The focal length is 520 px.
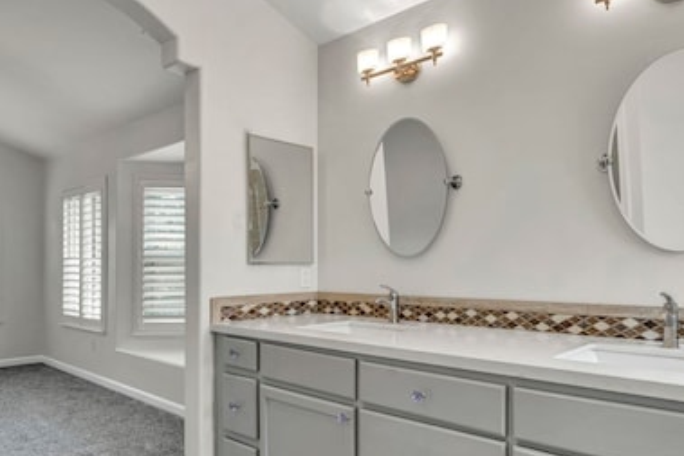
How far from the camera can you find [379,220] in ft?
9.07

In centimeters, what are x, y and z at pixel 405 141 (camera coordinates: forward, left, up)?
(268, -33, 44)

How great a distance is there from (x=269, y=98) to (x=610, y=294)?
6.62 ft

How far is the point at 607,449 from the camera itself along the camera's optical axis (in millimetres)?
1224

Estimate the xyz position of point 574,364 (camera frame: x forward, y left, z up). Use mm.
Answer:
(1341, -646, -380)

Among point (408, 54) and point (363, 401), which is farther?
point (408, 54)

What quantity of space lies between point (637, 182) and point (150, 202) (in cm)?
439

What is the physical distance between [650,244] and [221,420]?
6.90 feet

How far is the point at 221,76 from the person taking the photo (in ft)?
9.08

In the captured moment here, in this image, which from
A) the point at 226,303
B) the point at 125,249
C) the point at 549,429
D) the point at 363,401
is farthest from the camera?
the point at 125,249

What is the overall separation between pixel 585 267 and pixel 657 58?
0.81m

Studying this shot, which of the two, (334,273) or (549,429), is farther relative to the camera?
(334,273)

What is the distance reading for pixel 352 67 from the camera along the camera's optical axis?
9.84 ft

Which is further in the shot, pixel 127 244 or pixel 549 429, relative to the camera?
pixel 127 244

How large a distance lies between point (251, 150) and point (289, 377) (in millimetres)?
1209

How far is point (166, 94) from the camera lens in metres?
4.31

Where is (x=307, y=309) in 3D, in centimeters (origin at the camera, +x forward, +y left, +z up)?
(305, 18, -47)

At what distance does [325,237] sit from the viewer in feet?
10.1

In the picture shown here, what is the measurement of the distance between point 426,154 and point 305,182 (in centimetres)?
80

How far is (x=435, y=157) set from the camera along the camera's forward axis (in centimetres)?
252

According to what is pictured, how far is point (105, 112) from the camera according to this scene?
195 inches

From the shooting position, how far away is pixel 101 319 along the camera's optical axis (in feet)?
17.9

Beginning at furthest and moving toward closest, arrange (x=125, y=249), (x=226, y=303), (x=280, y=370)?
(x=125, y=249)
(x=226, y=303)
(x=280, y=370)
